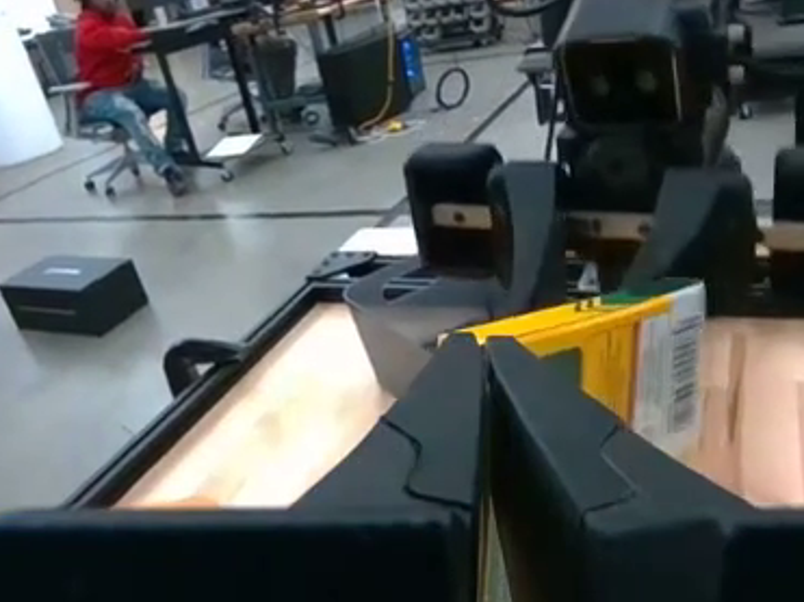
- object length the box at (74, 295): 2.0 feet
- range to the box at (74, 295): 8.8 feet
